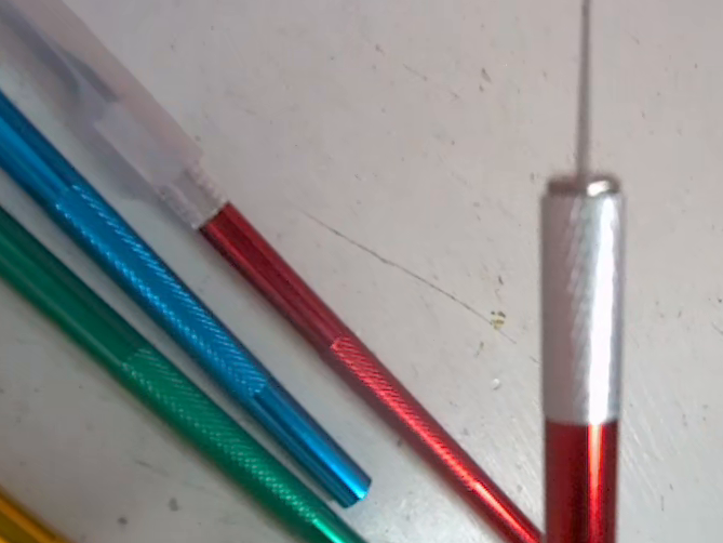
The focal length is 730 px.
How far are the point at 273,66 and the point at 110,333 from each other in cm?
5.4

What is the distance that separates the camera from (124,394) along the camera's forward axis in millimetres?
135

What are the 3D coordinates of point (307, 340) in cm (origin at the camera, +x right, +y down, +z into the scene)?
(-0.9, 1.3, 14.5)

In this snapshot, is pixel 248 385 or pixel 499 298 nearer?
pixel 248 385

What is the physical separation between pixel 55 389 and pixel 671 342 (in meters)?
0.134

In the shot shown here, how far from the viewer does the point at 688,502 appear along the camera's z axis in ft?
0.569

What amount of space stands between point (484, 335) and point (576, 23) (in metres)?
0.075

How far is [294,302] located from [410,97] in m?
0.048

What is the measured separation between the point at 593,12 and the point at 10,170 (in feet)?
0.412

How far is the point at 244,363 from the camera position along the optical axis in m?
0.135

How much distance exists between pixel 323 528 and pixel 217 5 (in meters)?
0.089

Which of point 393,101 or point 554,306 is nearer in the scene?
point 554,306

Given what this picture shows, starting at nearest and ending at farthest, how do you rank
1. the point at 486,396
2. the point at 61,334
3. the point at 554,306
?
the point at 554,306 < the point at 61,334 < the point at 486,396

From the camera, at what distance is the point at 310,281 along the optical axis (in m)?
0.147

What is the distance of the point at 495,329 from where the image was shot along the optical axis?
16.0 centimetres

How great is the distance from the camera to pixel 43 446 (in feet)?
0.426

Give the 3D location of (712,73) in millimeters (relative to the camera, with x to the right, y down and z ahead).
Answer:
(96, -52, 192)

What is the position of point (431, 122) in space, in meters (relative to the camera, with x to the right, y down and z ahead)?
(0.016, -0.029, 0.160)

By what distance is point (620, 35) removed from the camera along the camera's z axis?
181 millimetres

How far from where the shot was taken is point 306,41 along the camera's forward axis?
0.503 feet

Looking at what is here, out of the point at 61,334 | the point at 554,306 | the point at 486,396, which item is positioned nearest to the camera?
the point at 554,306

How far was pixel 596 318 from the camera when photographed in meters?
0.063

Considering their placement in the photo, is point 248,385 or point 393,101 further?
point 393,101
